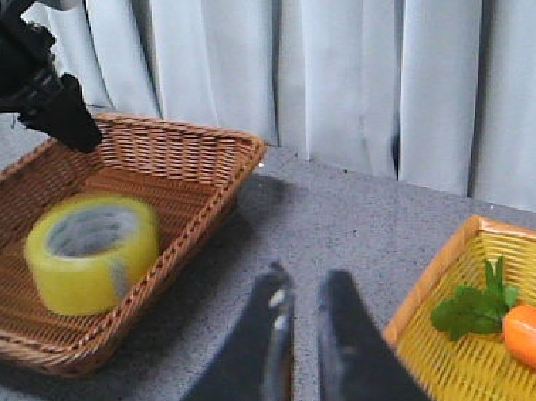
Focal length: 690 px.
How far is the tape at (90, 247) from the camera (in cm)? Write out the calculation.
True size ≈ 10.9 cm
Edges: (32, 273), (158, 231)
Apparent size = sqrt((158 - 32)^2 + (273 - 231)^2) = 133 px
Distance from the camera = focal length * true size / apparent size = 690 * 10.9 / 133 = 56.5 cm
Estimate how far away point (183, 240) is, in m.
0.598
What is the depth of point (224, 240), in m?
0.701
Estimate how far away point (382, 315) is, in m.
0.598
